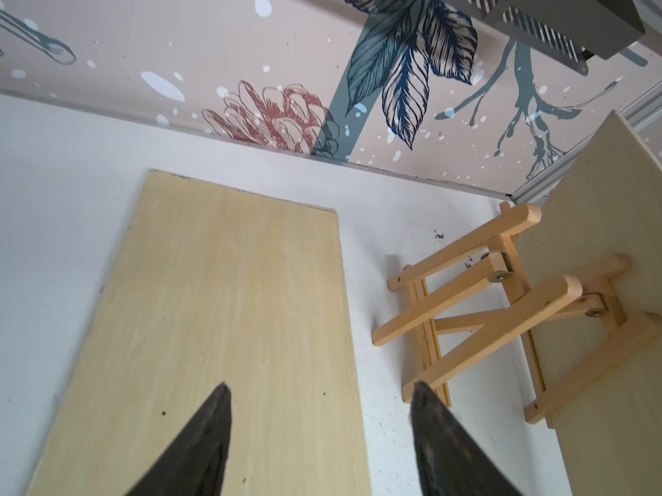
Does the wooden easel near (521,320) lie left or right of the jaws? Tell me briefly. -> Right!
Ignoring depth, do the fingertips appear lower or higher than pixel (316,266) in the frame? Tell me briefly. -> The fingertips are lower in the frame.
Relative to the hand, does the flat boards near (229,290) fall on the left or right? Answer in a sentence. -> It's left for the flat boards near (229,290).
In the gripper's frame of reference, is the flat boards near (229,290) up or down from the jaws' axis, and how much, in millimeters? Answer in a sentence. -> It's 149 mm down.
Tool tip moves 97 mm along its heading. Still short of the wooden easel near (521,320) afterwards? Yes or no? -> yes
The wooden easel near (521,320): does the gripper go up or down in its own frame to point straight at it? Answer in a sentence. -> Shift down.
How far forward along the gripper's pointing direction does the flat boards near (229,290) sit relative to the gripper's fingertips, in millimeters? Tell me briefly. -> Roughly 242 mm.
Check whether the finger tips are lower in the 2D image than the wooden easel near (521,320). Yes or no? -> Yes.
